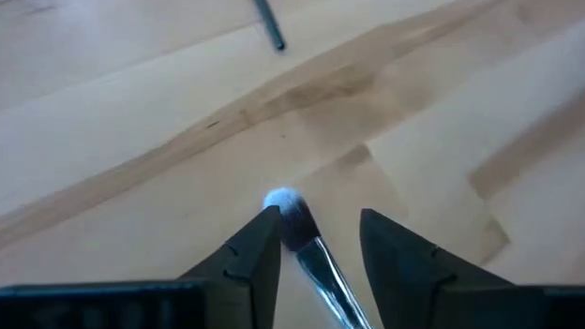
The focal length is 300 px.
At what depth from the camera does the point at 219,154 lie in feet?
0.468

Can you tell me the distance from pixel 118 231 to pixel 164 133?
4.6 centimetres

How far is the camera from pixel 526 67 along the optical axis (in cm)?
20.4

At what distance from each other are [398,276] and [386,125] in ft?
0.353

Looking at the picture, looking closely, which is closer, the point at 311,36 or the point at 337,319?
the point at 337,319

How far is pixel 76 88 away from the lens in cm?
13.8

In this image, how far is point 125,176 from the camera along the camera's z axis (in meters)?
0.131

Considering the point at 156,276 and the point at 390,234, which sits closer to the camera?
the point at 390,234

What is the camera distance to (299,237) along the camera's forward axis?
13.6cm

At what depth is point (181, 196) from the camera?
0.133 meters

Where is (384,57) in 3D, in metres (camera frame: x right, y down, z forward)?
(0.055, -0.064, 0.181)

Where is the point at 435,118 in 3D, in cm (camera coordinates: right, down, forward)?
(8.3, -2.7, 17.5)

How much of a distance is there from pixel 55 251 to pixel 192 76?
0.311 ft

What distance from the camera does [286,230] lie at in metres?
0.136

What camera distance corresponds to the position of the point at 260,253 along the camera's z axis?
7.0 cm

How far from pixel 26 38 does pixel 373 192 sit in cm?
17.9

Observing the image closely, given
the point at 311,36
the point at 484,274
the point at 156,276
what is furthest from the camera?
the point at 311,36

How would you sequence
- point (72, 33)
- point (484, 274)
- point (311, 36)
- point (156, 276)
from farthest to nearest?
1. point (311, 36)
2. point (72, 33)
3. point (156, 276)
4. point (484, 274)

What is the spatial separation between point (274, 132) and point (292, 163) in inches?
0.72

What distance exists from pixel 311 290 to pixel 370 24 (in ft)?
0.515

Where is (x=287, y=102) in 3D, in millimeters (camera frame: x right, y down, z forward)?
(-3, -32, 158)

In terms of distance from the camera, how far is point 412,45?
0.621 ft

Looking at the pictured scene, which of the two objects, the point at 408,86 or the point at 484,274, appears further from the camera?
the point at 408,86
